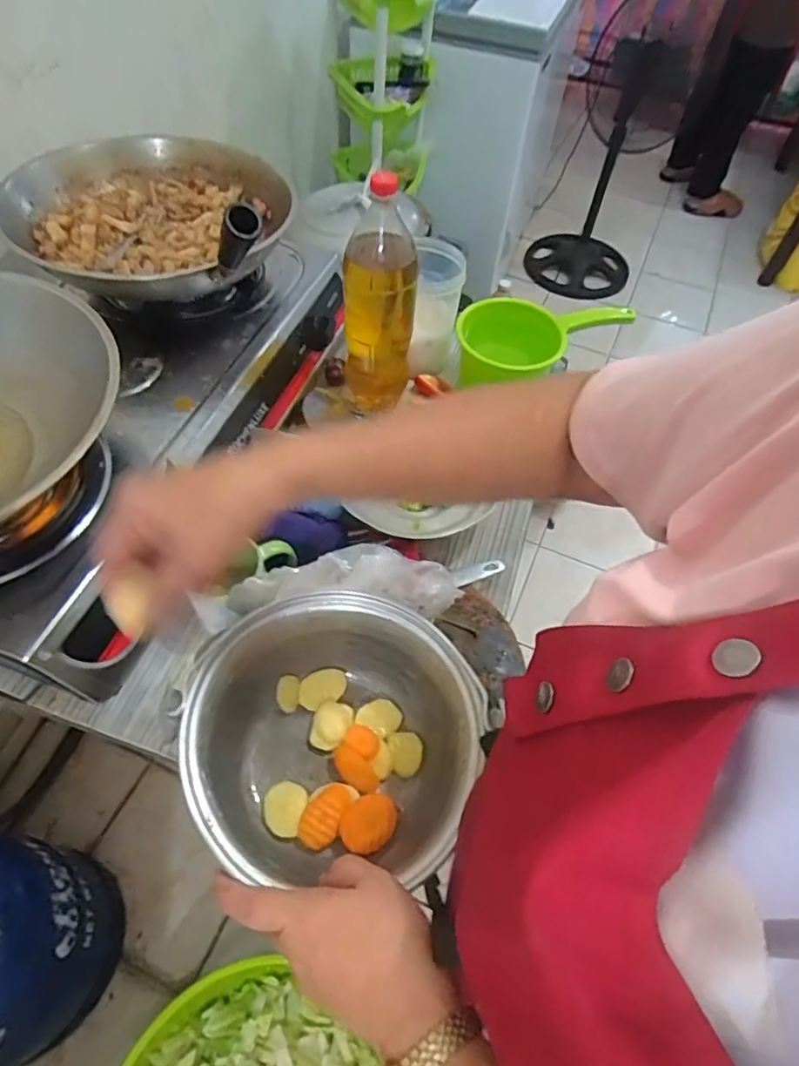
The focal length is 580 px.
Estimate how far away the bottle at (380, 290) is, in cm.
74.9
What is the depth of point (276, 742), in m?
0.41
